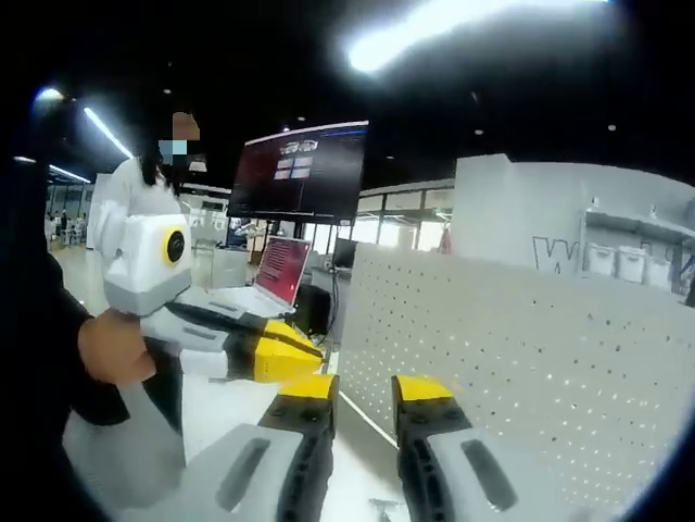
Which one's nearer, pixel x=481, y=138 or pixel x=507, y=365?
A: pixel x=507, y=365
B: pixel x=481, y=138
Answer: A
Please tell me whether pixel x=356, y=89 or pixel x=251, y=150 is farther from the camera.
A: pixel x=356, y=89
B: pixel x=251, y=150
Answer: A
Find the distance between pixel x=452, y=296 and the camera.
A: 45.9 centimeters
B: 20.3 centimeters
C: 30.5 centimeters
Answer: C
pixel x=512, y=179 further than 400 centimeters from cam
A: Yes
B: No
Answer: B
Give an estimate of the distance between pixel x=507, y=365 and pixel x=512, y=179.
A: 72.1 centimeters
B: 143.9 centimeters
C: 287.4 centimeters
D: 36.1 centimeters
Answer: C
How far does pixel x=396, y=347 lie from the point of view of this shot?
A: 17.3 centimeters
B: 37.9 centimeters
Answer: B
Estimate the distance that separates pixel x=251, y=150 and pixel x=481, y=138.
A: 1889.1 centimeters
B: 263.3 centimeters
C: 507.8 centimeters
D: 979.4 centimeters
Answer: B
